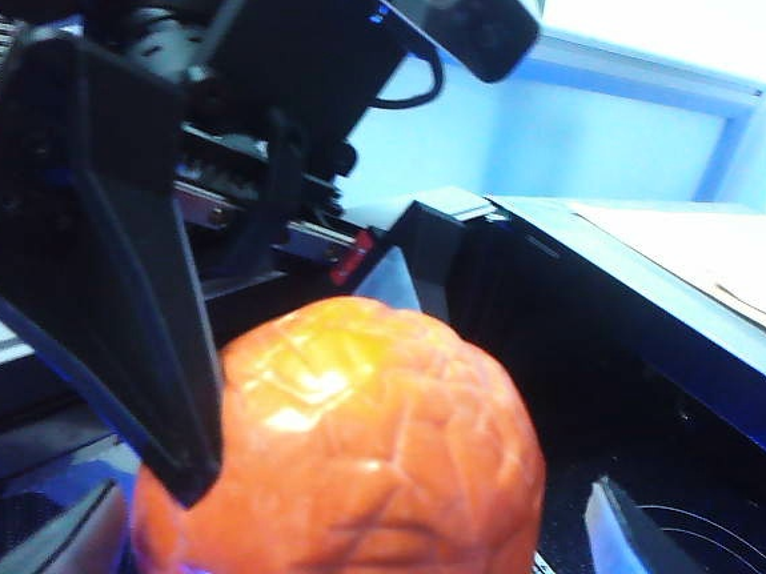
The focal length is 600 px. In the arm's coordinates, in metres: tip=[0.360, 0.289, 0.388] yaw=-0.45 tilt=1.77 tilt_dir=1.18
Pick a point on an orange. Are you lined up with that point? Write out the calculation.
Orange: at (341, 441)
Spot straight below the gripper: (358, 488)
Error right in the image ≈ -0.005 m
Error up in the image ≈ -0.003 m
Image right, in the arm's axes = (cos(yaw), sin(yaw)) = (cos(-0.45), sin(-0.45)) = (0.900, -0.435)
Image up, in the arm's axes = (-sin(yaw), cos(yaw)) = (0.435, 0.900)
Move = error right × image right + error up × image up = -0.005 × (0.900, -0.435) + (-0.003) × (0.435, 0.900) = (-0.006, -0.001) m
Target = tip + move = (0.360, 0.289) + (-0.006, -0.001) = (0.354, 0.288) m
Distance to move = √((-0.006)² + (-0.001)²) = 0.006 m
Lined up (within 0.02 m)? 0.006 < 0.02, so yes
